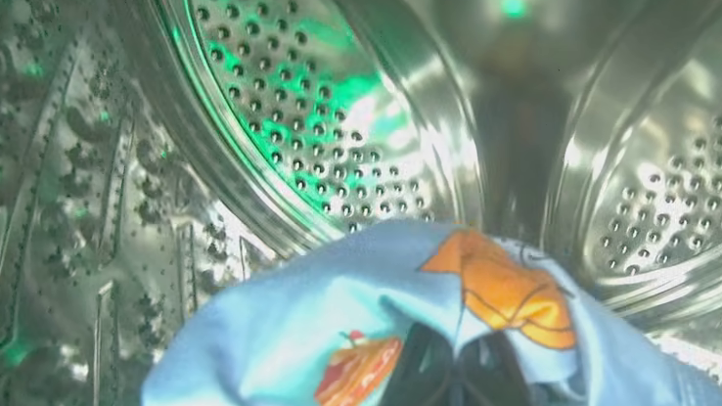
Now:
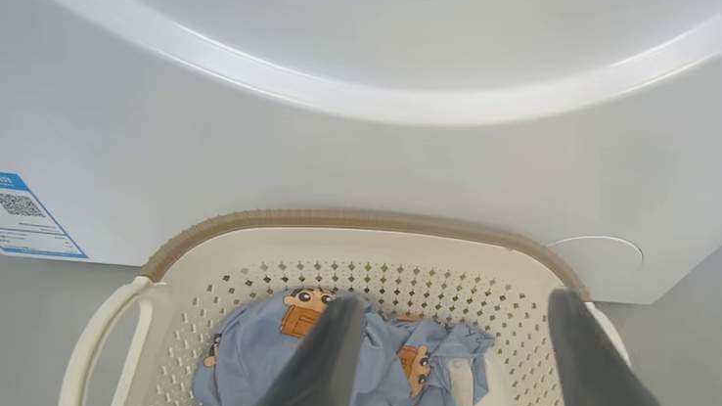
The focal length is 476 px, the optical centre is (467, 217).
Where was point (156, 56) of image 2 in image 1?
out of view
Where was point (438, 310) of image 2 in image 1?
out of view
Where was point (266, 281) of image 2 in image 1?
out of view
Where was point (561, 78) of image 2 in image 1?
out of view
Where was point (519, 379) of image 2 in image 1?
out of view
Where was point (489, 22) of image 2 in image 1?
out of view
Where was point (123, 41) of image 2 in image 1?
out of view
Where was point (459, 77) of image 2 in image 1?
out of view
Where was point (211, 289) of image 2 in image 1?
out of view
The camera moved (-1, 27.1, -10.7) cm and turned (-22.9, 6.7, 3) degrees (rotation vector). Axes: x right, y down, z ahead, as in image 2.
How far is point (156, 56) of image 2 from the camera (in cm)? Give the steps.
Same point in image 1: out of view, so can't triangulate
Depth by eye ≈ 22.7 cm
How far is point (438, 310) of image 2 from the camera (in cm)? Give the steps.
Same point in image 1: out of view, so can't triangulate
Depth by eye ≈ 40.3 cm
